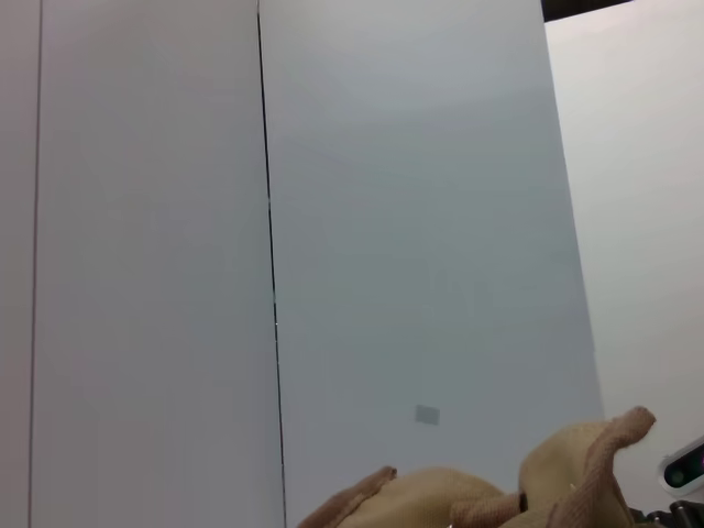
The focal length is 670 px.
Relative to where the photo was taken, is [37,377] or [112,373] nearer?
[37,377]

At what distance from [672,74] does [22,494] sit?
1855 millimetres

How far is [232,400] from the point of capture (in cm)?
82.0

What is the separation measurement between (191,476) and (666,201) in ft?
4.924

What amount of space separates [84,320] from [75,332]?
1.6 centimetres

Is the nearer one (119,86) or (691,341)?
(119,86)

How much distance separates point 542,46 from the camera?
873mm

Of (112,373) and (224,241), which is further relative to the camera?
(224,241)

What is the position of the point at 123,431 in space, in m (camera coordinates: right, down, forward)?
(-0.208, 0.156, 0.638)

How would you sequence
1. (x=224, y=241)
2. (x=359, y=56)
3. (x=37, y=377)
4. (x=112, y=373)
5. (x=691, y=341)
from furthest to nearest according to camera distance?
(x=691, y=341)
(x=359, y=56)
(x=224, y=241)
(x=112, y=373)
(x=37, y=377)

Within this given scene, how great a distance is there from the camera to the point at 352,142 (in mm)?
947

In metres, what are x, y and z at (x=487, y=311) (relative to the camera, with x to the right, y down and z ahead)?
(0.180, 0.057, 0.845)

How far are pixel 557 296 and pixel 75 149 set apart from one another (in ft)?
1.846

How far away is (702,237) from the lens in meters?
1.723

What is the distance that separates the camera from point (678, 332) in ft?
5.592

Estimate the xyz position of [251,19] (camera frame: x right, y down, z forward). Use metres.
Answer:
(-0.139, -0.371, 1.008)

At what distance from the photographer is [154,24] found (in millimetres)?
773

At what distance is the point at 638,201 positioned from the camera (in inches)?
70.65

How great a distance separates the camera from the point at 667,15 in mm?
1851

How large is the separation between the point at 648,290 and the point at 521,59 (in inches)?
42.58

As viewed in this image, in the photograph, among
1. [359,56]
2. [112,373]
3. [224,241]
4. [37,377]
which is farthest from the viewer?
[359,56]

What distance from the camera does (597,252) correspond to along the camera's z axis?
5.935 ft

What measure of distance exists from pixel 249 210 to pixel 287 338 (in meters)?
0.186
